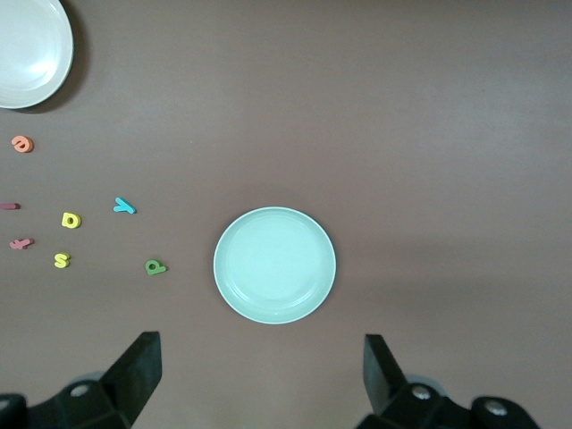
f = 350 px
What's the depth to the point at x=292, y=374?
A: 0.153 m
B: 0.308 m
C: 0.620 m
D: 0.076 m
C: 0.620 m
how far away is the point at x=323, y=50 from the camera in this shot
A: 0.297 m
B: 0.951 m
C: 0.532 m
C: 0.532 m
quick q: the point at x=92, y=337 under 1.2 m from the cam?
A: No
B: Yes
B: Yes
